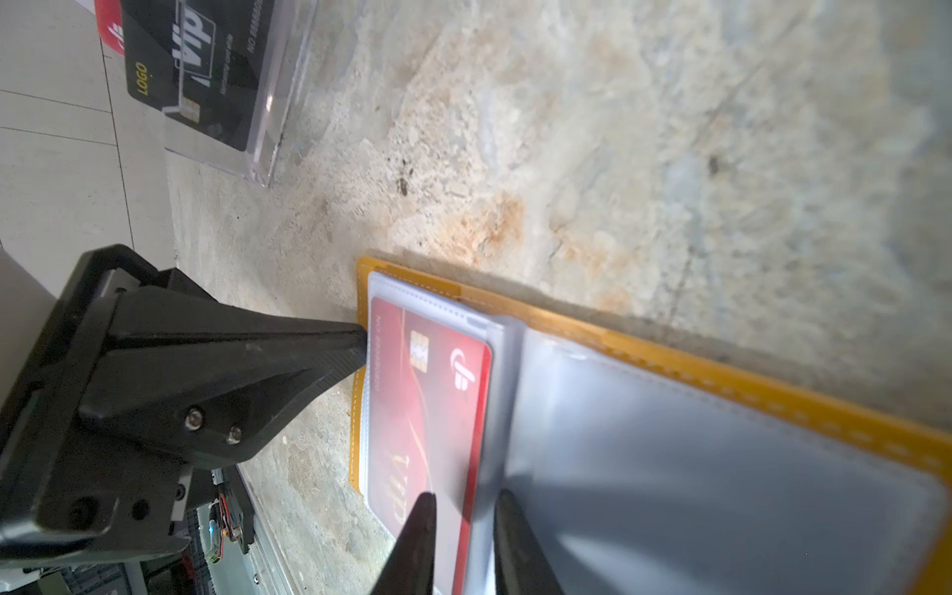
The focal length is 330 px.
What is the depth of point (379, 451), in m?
0.129
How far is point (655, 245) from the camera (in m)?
0.066
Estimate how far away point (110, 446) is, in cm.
10.2
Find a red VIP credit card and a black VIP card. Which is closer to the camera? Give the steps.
Red VIP credit card: pixel (428, 362), depth ≈ 10.3 cm
Black VIP card: pixel (206, 38), depth ≈ 15.6 cm
Comparison: 10.3 < 15.6
Closer to the camera: red VIP credit card
